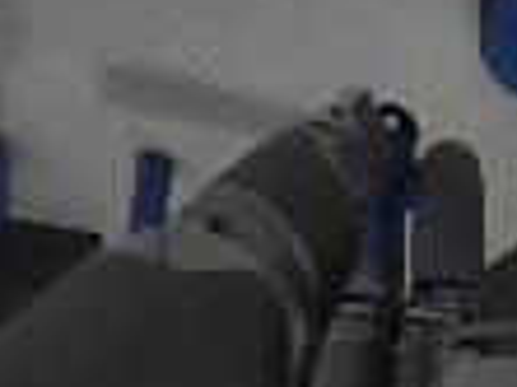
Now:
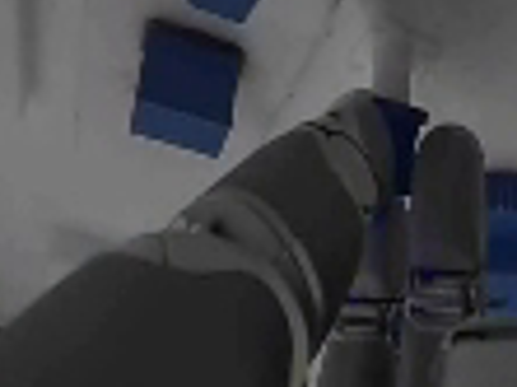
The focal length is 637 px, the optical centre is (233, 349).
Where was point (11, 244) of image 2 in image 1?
[58, 101]
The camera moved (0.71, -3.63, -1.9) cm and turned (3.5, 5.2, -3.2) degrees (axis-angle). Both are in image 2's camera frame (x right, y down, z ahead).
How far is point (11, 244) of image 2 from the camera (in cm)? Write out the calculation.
In image 1: (58, 101)
Lens distortion: too large to triangulate
Depth ≈ 27.1 cm
